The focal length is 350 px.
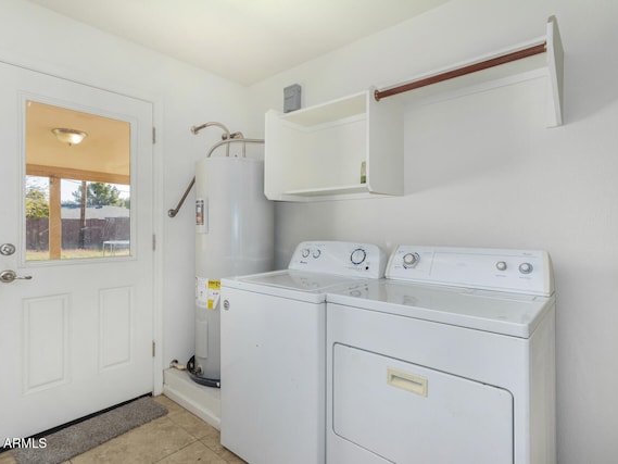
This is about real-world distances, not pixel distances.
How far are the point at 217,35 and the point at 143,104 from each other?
2.21 feet

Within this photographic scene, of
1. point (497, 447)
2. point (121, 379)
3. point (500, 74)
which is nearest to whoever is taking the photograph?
point (497, 447)

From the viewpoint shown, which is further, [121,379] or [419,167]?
[121,379]

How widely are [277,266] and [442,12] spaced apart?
74.3 inches

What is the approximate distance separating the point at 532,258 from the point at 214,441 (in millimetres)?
1822

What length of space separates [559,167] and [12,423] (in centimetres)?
293

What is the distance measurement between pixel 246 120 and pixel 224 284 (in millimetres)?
1649

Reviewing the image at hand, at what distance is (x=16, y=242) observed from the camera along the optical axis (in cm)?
184

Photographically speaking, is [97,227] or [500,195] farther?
[97,227]

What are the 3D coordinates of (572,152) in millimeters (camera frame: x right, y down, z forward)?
(1113, -334, 1428)

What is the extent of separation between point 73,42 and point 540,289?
8.84 feet

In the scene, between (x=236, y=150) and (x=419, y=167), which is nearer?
(x=419, y=167)

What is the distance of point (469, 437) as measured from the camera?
1031mm

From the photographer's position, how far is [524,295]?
52.0 inches

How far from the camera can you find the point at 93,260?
2.12m

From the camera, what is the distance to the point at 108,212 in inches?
85.7

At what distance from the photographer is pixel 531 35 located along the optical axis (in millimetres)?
1536

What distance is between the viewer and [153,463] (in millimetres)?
1707

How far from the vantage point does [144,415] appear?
2111 mm

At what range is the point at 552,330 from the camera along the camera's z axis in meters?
1.34

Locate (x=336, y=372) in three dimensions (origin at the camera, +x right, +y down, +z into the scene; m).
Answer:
(0.11, 0.56, 1.37)

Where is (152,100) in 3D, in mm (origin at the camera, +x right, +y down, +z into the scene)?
(-1053, -887, 2357)

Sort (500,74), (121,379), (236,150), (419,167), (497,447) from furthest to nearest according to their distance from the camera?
1. (236,150)
2. (121,379)
3. (419,167)
4. (500,74)
5. (497,447)
